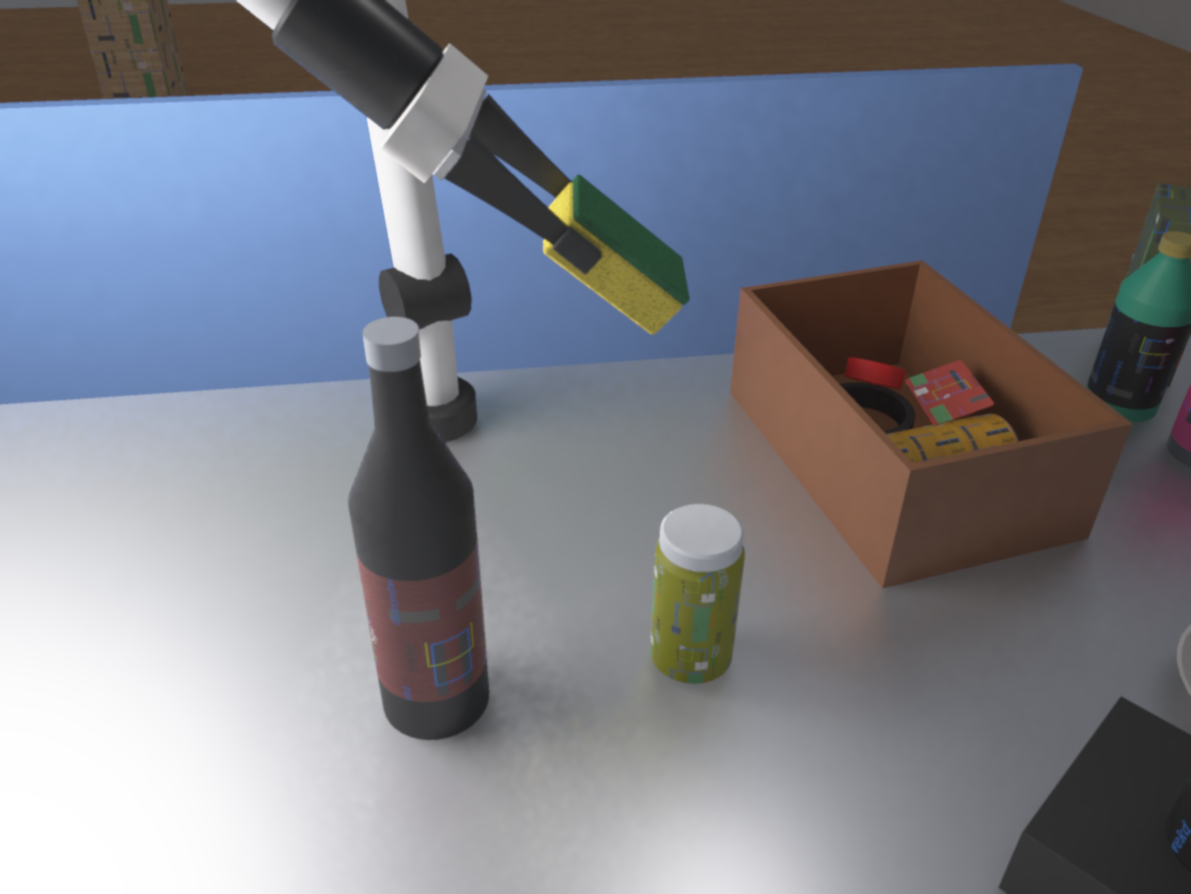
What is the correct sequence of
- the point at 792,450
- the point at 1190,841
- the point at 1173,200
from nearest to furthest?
the point at 1190,841, the point at 792,450, the point at 1173,200

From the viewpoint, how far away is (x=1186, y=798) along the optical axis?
1.873 ft

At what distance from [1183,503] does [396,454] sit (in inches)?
28.45

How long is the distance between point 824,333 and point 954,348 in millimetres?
126

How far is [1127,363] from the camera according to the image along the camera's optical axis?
3.272ft

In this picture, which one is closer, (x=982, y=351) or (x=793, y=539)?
(x=793, y=539)

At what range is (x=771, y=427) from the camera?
0.984 m

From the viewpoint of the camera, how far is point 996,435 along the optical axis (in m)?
0.895

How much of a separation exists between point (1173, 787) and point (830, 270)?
3.165ft

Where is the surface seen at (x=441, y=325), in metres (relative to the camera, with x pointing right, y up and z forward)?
(-0.139, 0.109, 0.935)

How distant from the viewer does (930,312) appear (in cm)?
103.6

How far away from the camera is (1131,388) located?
3.307 feet

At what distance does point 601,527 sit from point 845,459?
0.212 metres

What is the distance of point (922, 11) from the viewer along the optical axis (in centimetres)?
476.2

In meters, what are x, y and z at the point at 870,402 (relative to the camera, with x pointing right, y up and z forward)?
(0.274, 0.044, 1.034)

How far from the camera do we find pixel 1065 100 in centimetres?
137.0

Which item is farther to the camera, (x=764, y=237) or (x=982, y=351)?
(x=764, y=237)
